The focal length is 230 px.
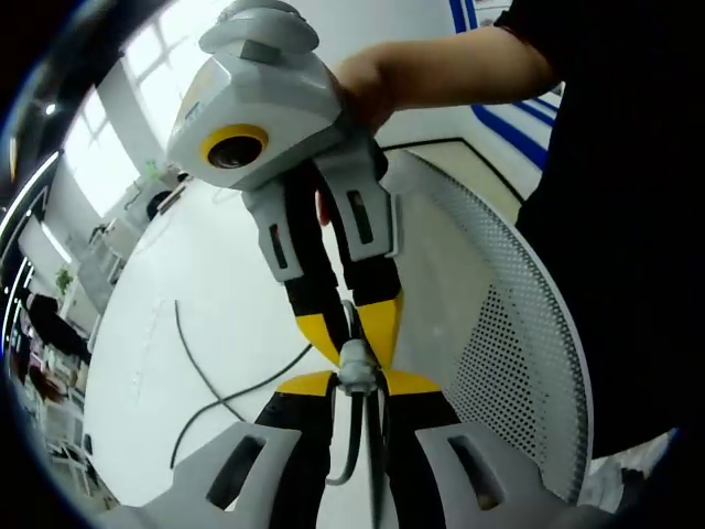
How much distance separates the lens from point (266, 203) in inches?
4.88

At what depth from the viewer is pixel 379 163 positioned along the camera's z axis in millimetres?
111

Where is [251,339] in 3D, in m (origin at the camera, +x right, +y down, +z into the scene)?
(-0.185, 0.128, 0.368)

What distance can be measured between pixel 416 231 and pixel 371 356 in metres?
0.137

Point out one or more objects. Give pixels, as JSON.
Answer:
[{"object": "small pale cable gland", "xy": [355, 364]}]

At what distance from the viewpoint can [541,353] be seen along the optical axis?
0.292ft

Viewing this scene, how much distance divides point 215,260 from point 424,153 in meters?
2.211

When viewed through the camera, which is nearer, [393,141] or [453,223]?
[453,223]

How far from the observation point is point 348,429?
254 millimetres

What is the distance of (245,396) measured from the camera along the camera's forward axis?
0.303 m

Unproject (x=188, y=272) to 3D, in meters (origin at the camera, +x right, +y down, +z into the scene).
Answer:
(-0.473, 0.015, 0.535)

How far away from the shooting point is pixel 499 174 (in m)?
1.641

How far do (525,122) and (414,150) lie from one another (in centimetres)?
128.9

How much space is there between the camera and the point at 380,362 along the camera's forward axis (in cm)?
12.1

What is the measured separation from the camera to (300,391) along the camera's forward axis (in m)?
0.083

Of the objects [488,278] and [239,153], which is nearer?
[239,153]

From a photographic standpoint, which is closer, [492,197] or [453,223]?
[453,223]

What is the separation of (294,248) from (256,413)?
12.11 inches
